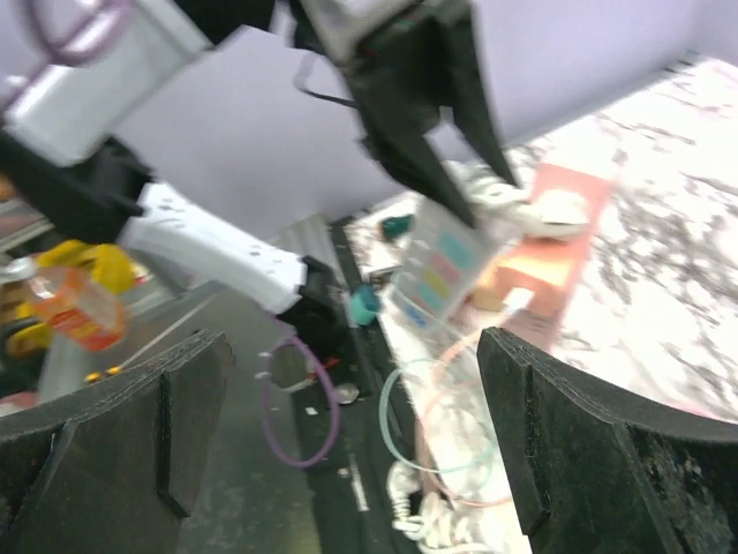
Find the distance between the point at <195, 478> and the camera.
12.0 centimeters
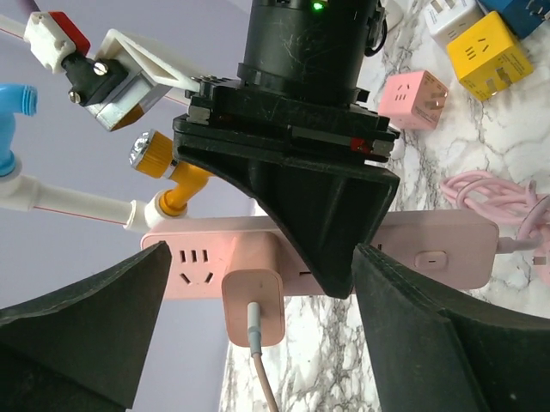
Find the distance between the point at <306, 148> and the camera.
15.0 centimeters
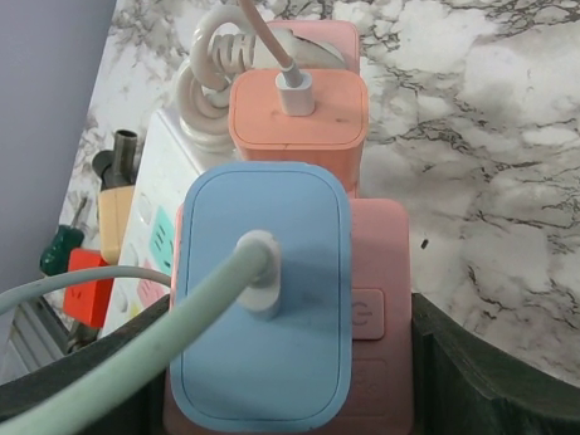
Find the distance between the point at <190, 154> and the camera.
23.8 centimeters
